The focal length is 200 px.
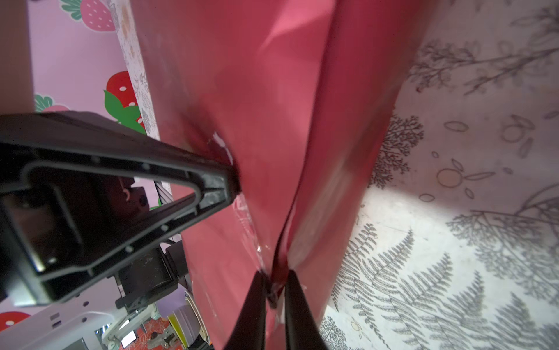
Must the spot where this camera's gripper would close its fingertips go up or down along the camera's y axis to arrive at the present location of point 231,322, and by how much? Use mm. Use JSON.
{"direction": "down", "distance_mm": 49}

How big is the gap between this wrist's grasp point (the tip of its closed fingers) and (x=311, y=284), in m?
0.029

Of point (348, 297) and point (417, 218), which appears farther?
point (348, 297)

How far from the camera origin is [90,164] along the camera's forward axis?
68 mm

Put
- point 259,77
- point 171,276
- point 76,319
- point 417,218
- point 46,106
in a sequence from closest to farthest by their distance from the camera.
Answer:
point 259,77 < point 417,218 < point 76,319 < point 171,276 < point 46,106

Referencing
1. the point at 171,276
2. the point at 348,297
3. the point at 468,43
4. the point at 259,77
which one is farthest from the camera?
the point at 171,276

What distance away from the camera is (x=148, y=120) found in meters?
0.463

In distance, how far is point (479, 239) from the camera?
0.299ft

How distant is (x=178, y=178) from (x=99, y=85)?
1.977ft

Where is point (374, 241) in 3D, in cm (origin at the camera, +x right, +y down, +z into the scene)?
(6.5, 4.4, 13.0)

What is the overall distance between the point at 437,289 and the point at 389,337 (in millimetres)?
63

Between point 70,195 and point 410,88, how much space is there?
15.1 cm

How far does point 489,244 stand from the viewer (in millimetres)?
89

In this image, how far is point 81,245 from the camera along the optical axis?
7.8 cm

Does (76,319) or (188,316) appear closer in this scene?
(76,319)

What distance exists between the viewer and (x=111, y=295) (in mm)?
294

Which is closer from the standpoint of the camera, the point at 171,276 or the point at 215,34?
the point at 215,34

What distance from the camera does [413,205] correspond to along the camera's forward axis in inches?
4.20

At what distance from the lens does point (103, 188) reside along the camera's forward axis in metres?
0.088

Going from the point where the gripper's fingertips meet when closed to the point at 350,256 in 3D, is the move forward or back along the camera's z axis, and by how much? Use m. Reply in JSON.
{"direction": "forward", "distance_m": 0.054}

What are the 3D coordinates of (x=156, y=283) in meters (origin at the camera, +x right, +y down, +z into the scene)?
(-0.203, 0.178, 0.328)

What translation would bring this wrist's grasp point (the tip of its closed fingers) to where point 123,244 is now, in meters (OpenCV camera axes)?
(-0.060, -0.023, -0.016)

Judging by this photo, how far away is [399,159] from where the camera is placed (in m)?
0.105

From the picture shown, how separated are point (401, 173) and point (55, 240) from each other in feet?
0.513

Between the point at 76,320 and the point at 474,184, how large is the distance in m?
0.438

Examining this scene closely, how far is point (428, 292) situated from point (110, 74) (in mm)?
697

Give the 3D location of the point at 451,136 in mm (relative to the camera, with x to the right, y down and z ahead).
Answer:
(78, -14, 87)
